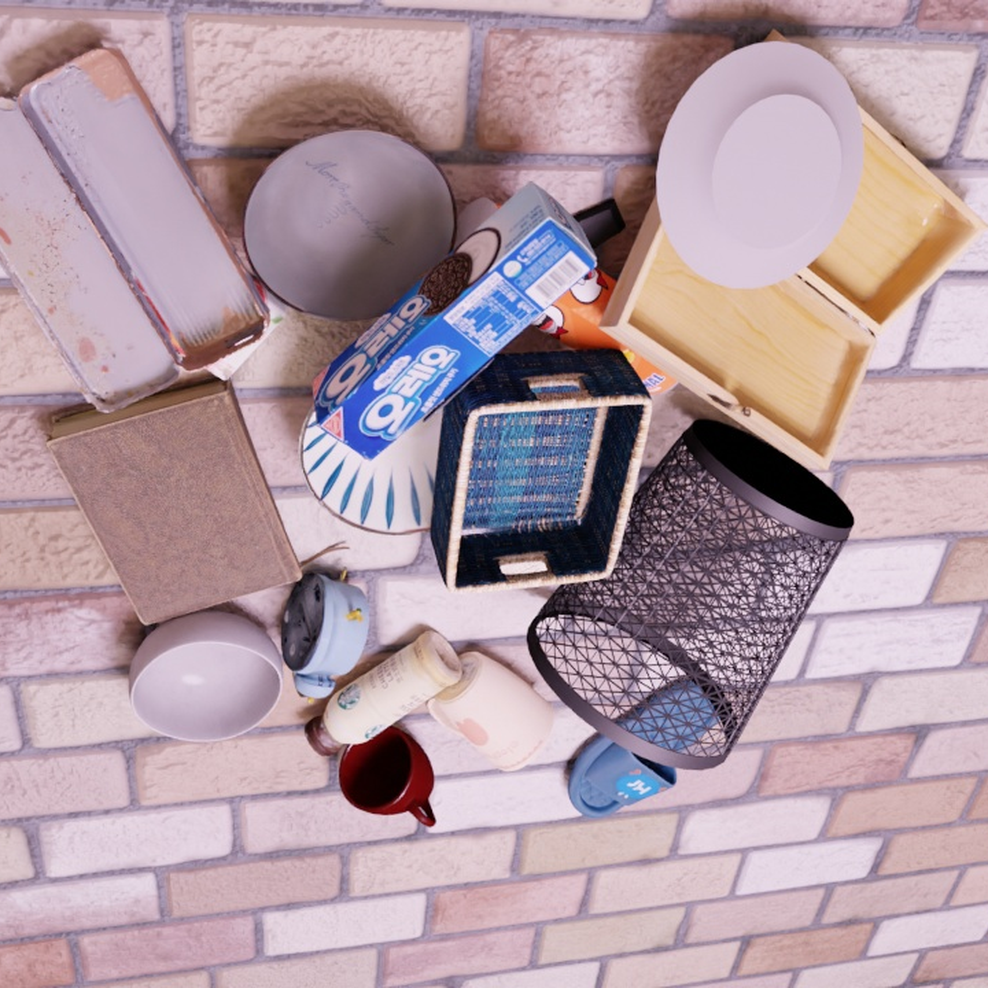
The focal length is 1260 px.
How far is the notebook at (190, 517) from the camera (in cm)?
104.2
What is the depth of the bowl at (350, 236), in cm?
90.0
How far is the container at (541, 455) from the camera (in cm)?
98.0
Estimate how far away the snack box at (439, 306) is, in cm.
88.9
